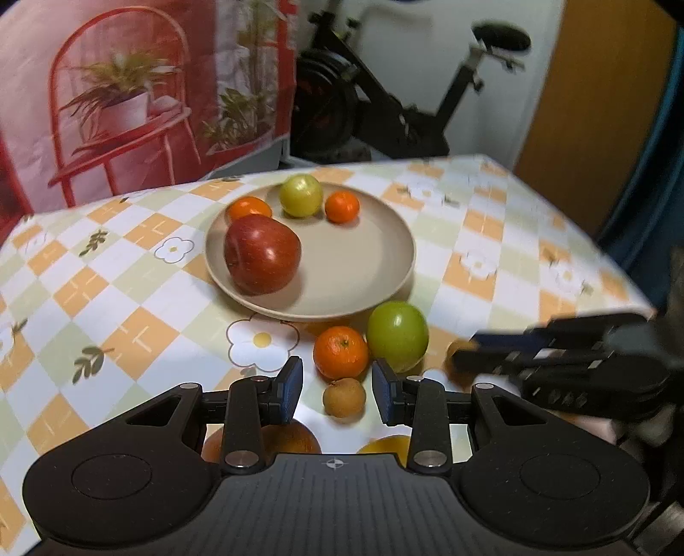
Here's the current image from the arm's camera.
**Question:** If someone meant to list the green fruit @ (397,335) and the red apple from right to left but mistakenly went left to right, which would they name first, the green fruit @ (397,335) or the red apple?
**Answer:** the red apple

**Question:** If you index the photo as a matrix with rows counted from the top, does the orange @ (340,350) sit in a later row than the red apple?
**Answer:** yes

**Question:** Hauling the green fruit @ (397,335) over to the red apple, which side of the green fruit @ (397,335) is the trailing side, right or left?
**Answer:** right

**Question:** With image rows numbered from the top starting at zero, is the row number of the red apple smaller than that of the orange @ (340,350)?
**Answer:** yes

